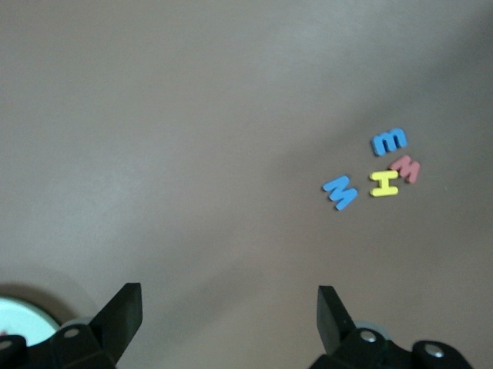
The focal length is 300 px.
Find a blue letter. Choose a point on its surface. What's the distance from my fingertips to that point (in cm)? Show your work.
Where the fingertips would meet: pixel (230, 300), depth ≈ 16.4 cm
Blue letter: pixel (344, 195), depth ≈ 36.8 cm
Forward = object depth - fingertip depth = 36.8 - 16.4 = 20.4 cm
Right of the fingertips ≈ 12.8 cm
Down from the fingertips ≈ -5.3 cm
Distance = sqrt(forward^2 + right^2 + down^2) = sqrt(20.4^2 + 12.8^2 + (-5.3)^2) = 24.7 cm
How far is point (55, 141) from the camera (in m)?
0.360
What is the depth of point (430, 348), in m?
0.096
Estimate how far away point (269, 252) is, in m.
0.388
